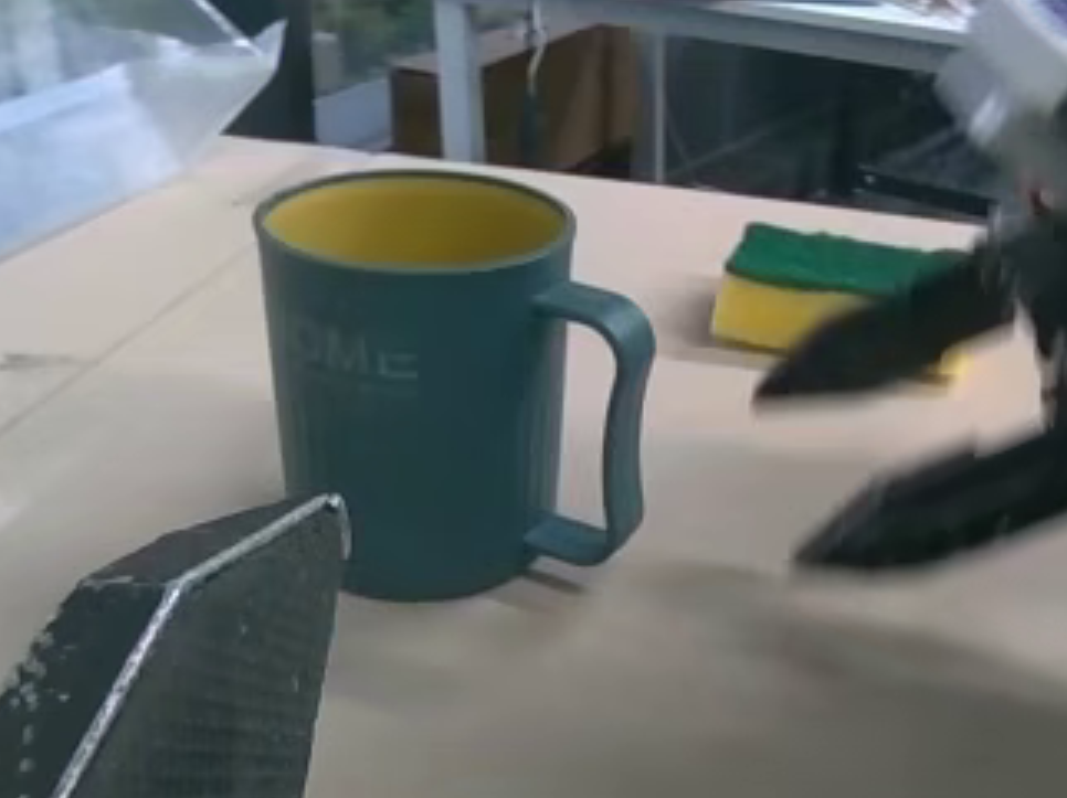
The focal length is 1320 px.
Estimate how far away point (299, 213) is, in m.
0.337
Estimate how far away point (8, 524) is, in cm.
35.8
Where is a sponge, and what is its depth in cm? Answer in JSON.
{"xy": [790, 286], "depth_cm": 47.5}
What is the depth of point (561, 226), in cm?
32.2
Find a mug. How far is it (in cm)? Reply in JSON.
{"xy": [422, 296], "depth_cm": 29.6}
